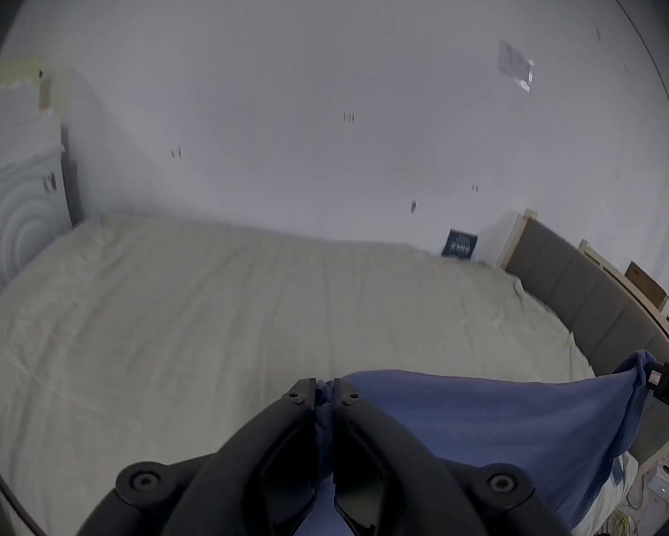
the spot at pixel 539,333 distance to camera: 65.1 cm
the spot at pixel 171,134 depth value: 73.0 cm
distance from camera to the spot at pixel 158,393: 31.2 cm
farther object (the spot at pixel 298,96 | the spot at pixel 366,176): the spot at pixel 366,176
